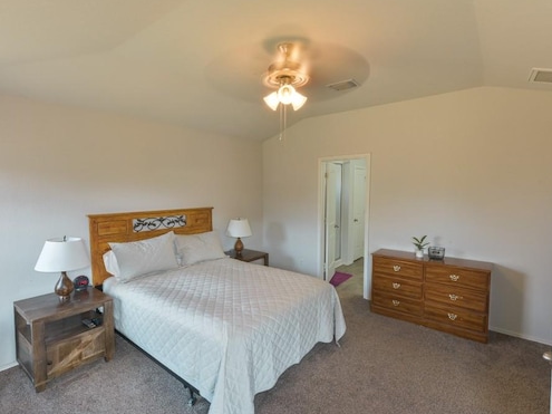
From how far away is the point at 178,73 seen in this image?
2.58m

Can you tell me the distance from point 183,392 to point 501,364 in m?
2.68

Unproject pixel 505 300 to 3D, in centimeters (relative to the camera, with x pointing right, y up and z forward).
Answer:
(239, -98, 321)

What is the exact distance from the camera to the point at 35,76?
7.29 ft

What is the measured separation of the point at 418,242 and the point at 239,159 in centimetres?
278

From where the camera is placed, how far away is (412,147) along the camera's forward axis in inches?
146

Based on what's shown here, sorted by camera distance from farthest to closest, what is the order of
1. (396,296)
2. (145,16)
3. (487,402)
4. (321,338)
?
(396,296) → (321,338) → (487,402) → (145,16)

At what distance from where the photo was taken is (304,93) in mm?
3030

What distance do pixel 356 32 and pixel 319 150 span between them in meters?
2.41

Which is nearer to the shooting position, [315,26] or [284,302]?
[315,26]

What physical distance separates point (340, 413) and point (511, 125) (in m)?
3.11

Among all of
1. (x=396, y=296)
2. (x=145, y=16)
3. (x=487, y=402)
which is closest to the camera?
(x=145, y=16)

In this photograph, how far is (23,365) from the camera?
2271 mm

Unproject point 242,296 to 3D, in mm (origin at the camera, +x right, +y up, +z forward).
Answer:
(-290, -756, 2463)

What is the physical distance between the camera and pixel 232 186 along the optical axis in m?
4.57

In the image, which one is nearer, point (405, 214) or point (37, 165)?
point (37, 165)

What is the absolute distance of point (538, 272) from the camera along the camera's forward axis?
3.06 m

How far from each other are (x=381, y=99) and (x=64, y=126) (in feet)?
11.2

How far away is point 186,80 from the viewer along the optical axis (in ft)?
9.00

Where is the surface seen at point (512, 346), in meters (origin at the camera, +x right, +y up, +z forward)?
(2.27, -1.35, 2.96)

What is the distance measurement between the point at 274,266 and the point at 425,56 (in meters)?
3.64

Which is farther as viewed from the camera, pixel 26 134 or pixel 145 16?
pixel 26 134

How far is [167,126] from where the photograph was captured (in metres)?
3.62
